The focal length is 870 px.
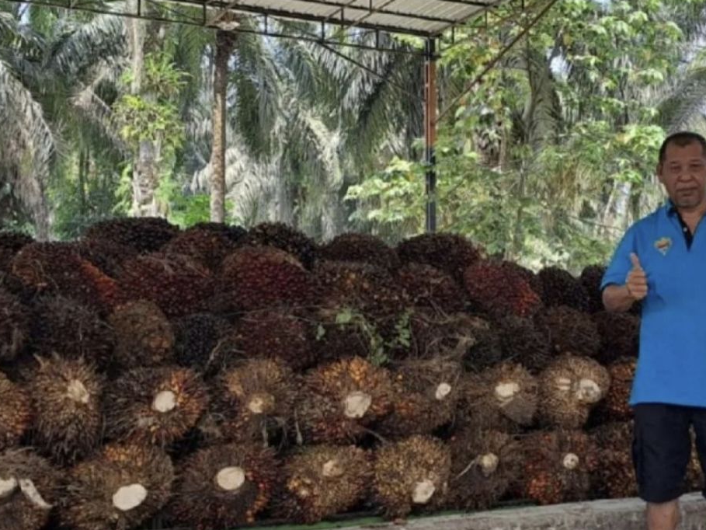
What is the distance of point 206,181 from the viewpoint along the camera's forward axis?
33379 millimetres

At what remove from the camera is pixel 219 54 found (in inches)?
681

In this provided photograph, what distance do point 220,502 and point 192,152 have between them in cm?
3114

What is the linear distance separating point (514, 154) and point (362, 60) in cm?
587

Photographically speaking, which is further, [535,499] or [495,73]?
[495,73]

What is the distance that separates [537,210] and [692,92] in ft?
31.5

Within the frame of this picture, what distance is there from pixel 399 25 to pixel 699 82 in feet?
44.2

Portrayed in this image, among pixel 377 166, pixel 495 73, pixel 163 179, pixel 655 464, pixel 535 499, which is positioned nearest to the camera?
pixel 655 464

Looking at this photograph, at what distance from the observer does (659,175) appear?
3.32 metres

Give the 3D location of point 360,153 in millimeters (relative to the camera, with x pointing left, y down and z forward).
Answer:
(-202, -2838, 22097)

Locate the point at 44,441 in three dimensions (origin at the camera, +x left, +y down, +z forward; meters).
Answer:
(1.11, 0.64, 3.19)

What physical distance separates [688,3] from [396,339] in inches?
703

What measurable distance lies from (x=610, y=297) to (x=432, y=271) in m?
1.14

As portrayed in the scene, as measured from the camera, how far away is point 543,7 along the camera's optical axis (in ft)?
33.0

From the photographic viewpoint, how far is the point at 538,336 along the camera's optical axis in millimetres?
4063

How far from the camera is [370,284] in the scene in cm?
387

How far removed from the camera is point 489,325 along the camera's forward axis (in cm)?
406

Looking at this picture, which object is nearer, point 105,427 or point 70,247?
point 105,427

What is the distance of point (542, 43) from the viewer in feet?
42.4

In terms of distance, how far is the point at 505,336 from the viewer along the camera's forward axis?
4.04 metres

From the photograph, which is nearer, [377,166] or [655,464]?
[655,464]

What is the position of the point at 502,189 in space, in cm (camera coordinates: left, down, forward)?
(-240, -122, 1384)

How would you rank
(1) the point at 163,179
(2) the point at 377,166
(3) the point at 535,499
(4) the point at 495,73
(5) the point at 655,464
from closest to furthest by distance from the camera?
(5) the point at 655,464
(3) the point at 535,499
(4) the point at 495,73
(1) the point at 163,179
(2) the point at 377,166
